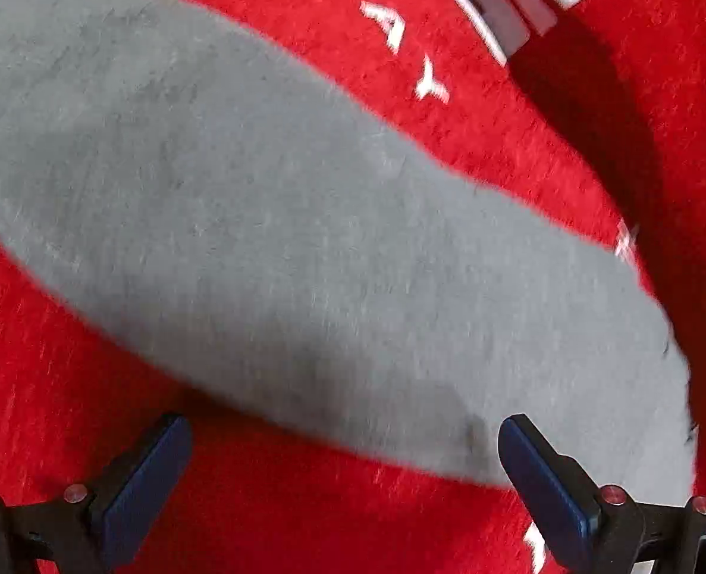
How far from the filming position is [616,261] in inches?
7.87

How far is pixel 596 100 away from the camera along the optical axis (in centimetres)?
21.0

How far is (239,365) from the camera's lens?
0.345 feet

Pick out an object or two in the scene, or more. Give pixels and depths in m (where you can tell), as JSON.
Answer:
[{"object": "red plush cover", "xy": [281, 570]}, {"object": "sleeve", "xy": [233, 224], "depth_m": 0.111}]

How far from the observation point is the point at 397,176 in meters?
0.143

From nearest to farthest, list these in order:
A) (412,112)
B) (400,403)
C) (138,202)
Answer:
(138,202) → (400,403) → (412,112)

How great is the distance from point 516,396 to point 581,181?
0.185 meters

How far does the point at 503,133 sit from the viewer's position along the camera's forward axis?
195 mm

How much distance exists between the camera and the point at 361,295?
0.412 ft

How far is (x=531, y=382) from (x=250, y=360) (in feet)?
0.382

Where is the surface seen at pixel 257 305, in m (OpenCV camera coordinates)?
(-0.029, 0.006, 0.110)

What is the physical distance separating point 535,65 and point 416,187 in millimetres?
212

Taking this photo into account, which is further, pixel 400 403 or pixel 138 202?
pixel 400 403

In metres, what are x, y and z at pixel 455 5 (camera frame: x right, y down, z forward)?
(0.078, -0.211, 0.205)

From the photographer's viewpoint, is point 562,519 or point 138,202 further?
point 138,202

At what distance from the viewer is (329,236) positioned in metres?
0.125

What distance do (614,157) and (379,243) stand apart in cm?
24.4

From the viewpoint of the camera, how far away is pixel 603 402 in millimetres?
160
